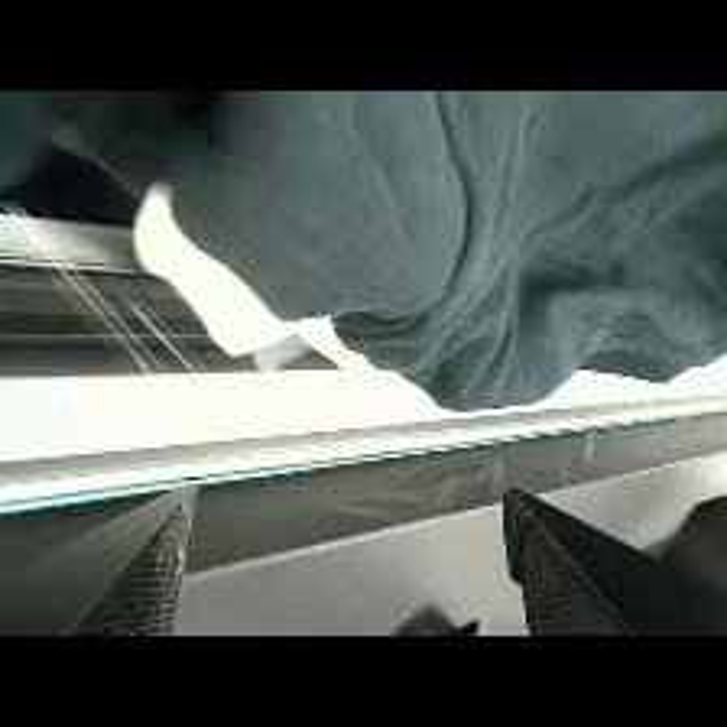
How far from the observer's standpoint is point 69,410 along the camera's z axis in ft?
0.75

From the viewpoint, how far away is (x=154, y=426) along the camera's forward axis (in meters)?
0.25

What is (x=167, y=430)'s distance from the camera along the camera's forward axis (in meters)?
0.25

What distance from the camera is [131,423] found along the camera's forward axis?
242 millimetres
